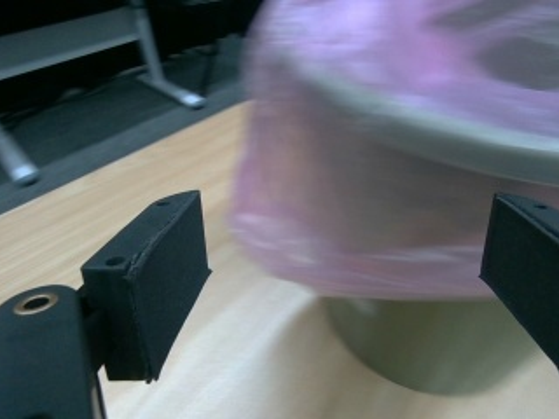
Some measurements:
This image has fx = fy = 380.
est. distance the blurred bag at (434, 131) to pixel (196, 210): 2.6 in
the blurred bag at (434, 131)/pixel (477, 393) closer to camera: the blurred bag at (434, 131)
pixel (102, 86) camera range: 81.5 in
pixel (144, 248) distance from lens: 2.9 in
